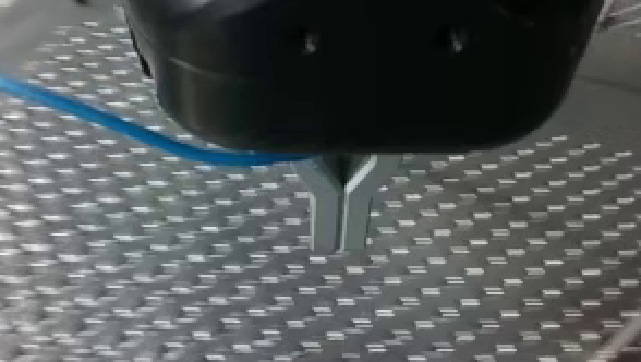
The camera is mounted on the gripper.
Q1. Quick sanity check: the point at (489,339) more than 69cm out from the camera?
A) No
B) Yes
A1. A) No

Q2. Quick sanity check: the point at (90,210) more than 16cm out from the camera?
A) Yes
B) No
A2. A) Yes

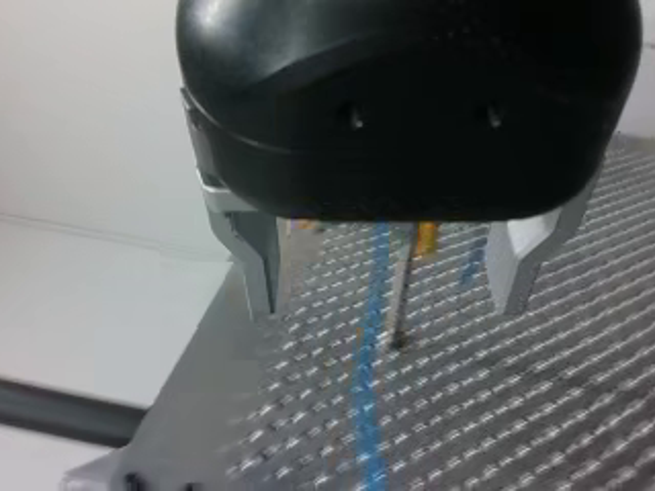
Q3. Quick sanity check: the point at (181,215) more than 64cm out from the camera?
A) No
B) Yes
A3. B) Yes

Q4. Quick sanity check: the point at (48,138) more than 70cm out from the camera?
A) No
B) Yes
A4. B) Yes

